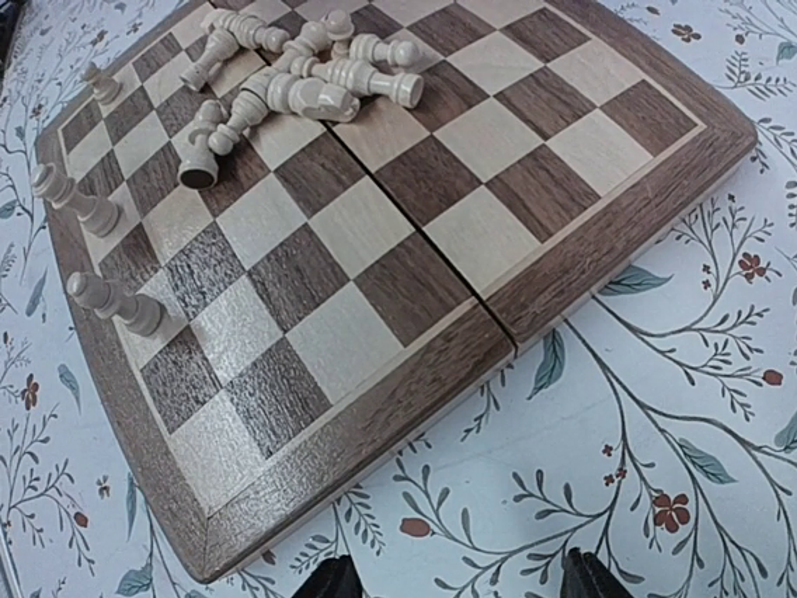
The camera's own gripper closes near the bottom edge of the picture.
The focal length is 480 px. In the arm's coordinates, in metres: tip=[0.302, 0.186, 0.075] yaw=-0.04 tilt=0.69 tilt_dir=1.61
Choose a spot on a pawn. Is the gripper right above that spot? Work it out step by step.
Pawn: at (94, 294)
Where the gripper would land: (470, 529)
Gap right in the picture: about -0.121 m
Gap up in the picture: about 0.075 m
Picture right, in the arm's axes = (cos(yaw), sin(yaw)) = (cos(-0.04), sin(-0.04)) = (0.999, -0.040)
Picture up, in the arm's axes = (-sin(yaw), cos(yaw)) = (0.040, 0.999)
Move = gap right * picture right + gap up * picture up = -0.121 * (0.999, -0.040) + 0.075 * (0.040, 0.999) = (-0.118, 0.080) m
Target = tip + move = (0.302, 0.186) + (-0.118, 0.080) = (0.184, 0.266) m
Distance to move = sqrt((-0.118)^2 + 0.080^2) = 0.143 m
Lined up (within 0.02 m)? 0.143 >= 0.02, so no
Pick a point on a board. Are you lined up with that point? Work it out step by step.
Board: at (362, 266)
Where the gripper would land: (470, 529)
Gap right in the picture: about -0.033 m
Gap up in the picture: about 0.090 m
Picture right, in the arm's axes = (cos(yaw), sin(yaw)) = (cos(-0.04), sin(-0.04)) = (0.999, -0.040)
Picture up, in the arm's axes = (-sin(yaw), cos(yaw)) = (0.040, 0.999)
Move = gap right * picture right + gap up * picture up = -0.033 * (0.999, -0.040) + 0.090 * (0.040, 0.999) = (-0.029, 0.091) m
Target = tip + move = (0.302, 0.186) + (-0.029, 0.091) = (0.273, 0.277) m
Distance to move = sqrt((-0.029)^2 + 0.091^2) = 0.096 m
Lined up (within 0.02 m)? 0.096 >= 0.02, so no
